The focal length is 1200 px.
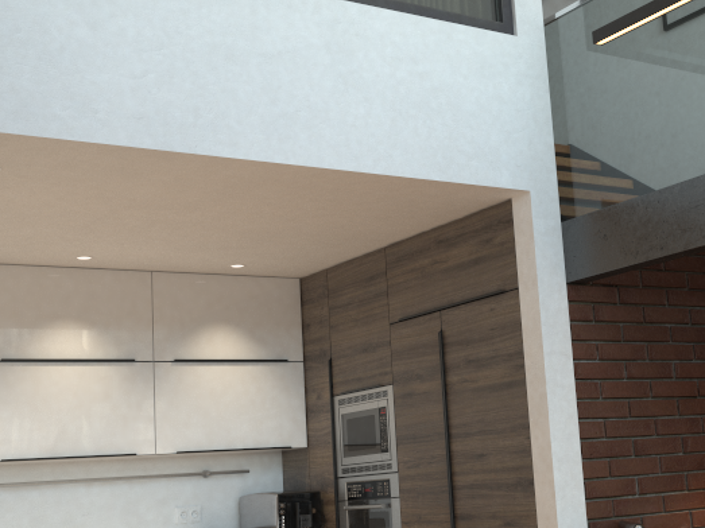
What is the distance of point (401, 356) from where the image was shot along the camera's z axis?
5.87 metres

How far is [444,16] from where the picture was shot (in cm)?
502

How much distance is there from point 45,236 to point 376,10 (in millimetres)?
1820

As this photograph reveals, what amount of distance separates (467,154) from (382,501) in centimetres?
245

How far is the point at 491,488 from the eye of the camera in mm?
5190

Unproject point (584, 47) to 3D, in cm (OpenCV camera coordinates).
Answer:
(100, -94, 510)

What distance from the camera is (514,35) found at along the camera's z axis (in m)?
5.18

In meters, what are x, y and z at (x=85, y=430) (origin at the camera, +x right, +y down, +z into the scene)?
(-1.30, 0.82, 6.05)

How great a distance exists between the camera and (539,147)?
513cm

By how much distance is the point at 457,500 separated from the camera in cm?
540

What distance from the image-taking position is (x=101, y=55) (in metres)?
4.19

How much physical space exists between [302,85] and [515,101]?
1.04 m

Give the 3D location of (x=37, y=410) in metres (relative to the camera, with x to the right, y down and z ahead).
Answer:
(-1.50, 0.70, 5.95)

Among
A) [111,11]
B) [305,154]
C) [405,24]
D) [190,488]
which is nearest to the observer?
[111,11]

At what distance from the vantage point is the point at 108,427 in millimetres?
6108

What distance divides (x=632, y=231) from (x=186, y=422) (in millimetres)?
2710

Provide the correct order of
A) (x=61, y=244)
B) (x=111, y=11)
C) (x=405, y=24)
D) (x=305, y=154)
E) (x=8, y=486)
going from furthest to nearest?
(x=8, y=486) > (x=61, y=244) > (x=405, y=24) > (x=305, y=154) > (x=111, y=11)

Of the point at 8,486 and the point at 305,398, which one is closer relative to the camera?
the point at 8,486

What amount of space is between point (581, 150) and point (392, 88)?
90 centimetres

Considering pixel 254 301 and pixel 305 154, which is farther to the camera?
pixel 254 301

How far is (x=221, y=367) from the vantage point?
647 cm

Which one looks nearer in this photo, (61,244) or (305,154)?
(305,154)

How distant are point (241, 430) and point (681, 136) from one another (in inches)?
118
